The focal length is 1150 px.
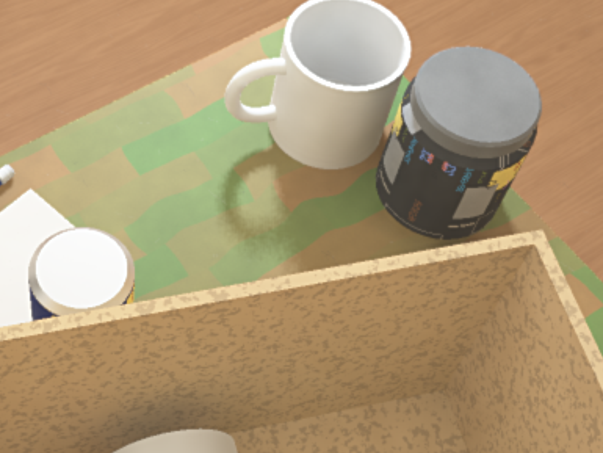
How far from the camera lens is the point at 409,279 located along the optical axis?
0.560 meters

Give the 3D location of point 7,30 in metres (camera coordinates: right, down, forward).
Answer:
(-0.427, -0.285, 1.647)

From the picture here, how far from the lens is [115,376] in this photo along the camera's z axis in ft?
1.830

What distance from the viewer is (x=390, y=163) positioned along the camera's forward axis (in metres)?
0.740

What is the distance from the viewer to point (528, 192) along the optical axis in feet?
5.345

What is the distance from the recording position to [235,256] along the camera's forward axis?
73.5cm

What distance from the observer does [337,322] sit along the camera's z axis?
57.7 cm

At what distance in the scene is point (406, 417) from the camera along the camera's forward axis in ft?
2.264

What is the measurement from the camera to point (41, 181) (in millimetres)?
743

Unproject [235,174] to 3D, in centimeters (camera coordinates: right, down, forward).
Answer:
(-4.4, -3.4, 77.0)

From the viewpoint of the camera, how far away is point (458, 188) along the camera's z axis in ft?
2.336
